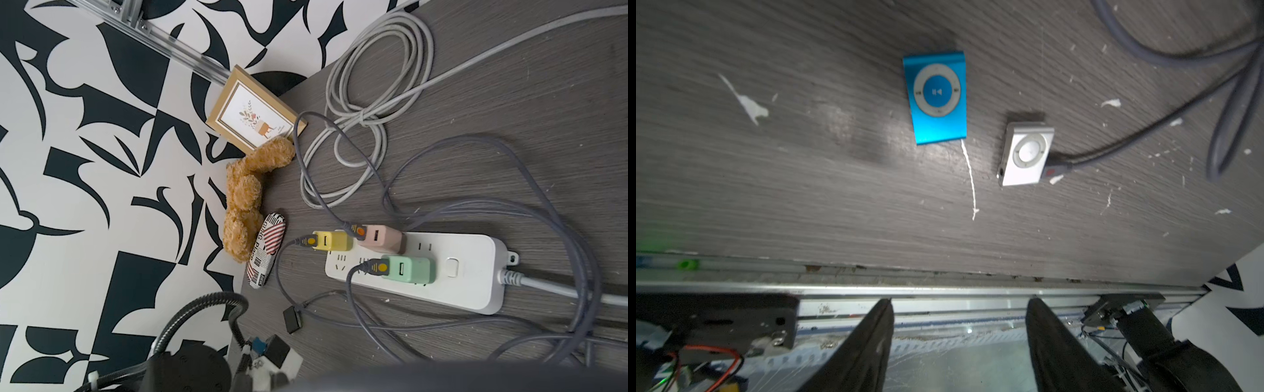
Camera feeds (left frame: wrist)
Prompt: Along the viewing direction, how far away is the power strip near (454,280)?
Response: 34.7 centimeters

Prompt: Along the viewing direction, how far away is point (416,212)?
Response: 43.4 centimeters

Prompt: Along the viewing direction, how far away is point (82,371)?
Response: 52.0 centimeters

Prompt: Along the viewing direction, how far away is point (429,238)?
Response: 38.0 centimeters

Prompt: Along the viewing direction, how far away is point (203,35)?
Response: 67.8 centimeters

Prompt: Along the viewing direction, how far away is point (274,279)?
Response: 62.5 centimeters

